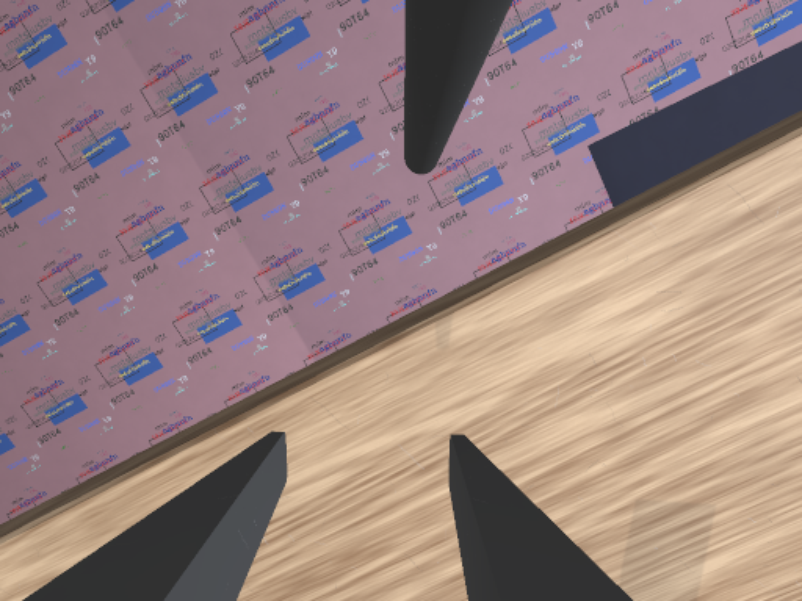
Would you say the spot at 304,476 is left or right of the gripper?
Left
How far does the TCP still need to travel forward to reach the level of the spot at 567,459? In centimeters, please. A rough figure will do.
2 cm
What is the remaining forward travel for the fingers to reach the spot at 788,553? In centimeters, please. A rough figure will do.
2 cm
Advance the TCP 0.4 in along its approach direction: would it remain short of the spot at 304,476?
Yes
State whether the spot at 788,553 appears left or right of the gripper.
Right
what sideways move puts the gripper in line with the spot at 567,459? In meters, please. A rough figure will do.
0.08 m to the right
